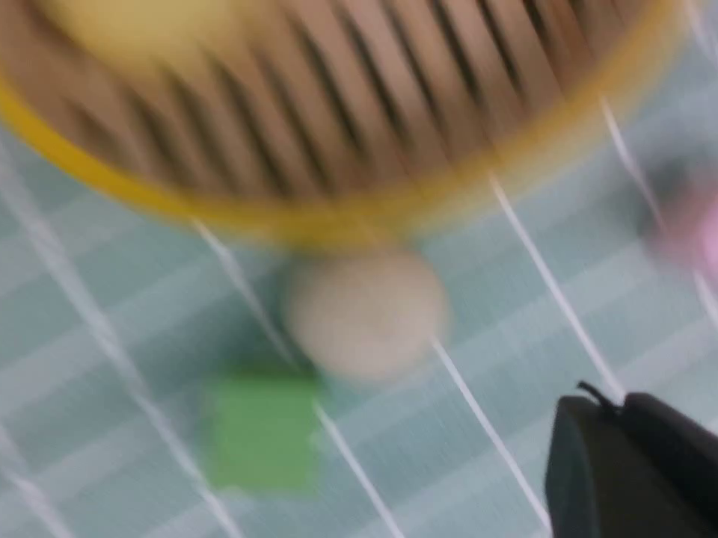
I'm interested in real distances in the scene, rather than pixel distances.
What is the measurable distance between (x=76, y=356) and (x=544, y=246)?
0.173 m

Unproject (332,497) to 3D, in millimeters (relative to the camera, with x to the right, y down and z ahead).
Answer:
(-10, 83, 243)

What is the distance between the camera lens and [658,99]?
25.9 centimetres

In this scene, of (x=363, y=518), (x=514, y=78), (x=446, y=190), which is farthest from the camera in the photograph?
(x=363, y=518)

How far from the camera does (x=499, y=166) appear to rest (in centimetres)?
20.3

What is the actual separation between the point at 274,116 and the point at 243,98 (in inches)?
0.44

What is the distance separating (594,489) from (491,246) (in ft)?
0.551

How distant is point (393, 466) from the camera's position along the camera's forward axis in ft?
0.807

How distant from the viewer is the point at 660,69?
0.259 metres

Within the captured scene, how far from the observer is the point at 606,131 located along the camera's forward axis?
256mm

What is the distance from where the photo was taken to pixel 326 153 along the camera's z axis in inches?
8.48

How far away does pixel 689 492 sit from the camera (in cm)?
9.0

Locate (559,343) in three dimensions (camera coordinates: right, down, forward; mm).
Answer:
(74, 28, 253)

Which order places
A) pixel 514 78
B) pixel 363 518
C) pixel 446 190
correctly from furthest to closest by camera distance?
pixel 363 518
pixel 514 78
pixel 446 190

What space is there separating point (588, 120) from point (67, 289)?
18.0 centimetres

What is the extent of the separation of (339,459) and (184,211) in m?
0.112

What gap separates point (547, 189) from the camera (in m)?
0.254

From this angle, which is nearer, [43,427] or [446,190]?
[446,190]

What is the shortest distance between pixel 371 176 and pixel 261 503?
122 mm

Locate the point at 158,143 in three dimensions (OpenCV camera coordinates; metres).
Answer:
(-0.062, -0.039, 0.207)

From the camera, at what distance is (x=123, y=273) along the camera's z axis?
0.236 metres

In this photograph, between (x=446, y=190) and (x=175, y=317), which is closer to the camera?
(x=446, y=190)
